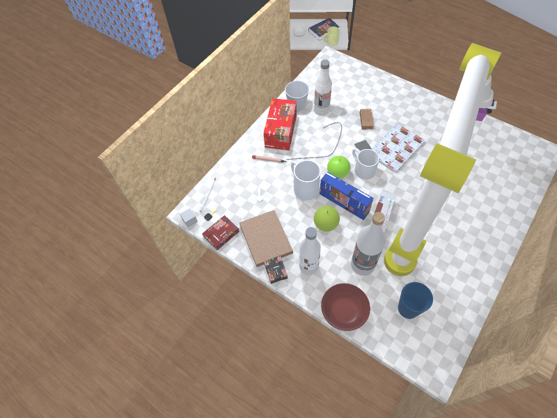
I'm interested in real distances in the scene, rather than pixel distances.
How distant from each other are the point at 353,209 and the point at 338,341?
3.027ft

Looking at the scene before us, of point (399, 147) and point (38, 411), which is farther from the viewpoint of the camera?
point (38, 411)

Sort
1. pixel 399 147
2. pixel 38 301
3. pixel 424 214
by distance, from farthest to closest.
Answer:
1. pixel 38 301
2. pixel 399 147
3. pixel 424 214

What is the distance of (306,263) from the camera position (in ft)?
4.17

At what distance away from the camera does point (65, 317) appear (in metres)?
2.20

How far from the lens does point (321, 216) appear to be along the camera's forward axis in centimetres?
136.2

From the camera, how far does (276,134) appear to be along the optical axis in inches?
59.89

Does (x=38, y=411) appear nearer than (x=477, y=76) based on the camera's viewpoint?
No

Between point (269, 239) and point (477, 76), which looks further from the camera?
point (269, 239)

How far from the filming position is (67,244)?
2.40 metres

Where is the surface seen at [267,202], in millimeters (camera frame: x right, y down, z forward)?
(-39, -23, 1479)

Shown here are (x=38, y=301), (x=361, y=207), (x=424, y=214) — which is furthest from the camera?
(x=38, y=301)

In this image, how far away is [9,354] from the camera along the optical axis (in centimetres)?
211.3

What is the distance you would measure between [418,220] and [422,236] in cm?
9.9

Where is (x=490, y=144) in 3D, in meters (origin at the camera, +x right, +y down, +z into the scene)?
(0.765, -0.232, 1.569)

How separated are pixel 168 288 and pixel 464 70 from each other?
1709 millimetres

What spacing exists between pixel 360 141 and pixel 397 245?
514mm

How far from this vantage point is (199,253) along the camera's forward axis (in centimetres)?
230.0

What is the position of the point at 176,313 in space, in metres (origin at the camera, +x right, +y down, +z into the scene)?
(-0.513, 0.524, 2.187)

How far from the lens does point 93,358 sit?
2.09 meters

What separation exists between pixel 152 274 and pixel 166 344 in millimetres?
382

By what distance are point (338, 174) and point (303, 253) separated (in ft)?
1.21

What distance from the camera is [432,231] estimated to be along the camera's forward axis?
140.2 centimetres
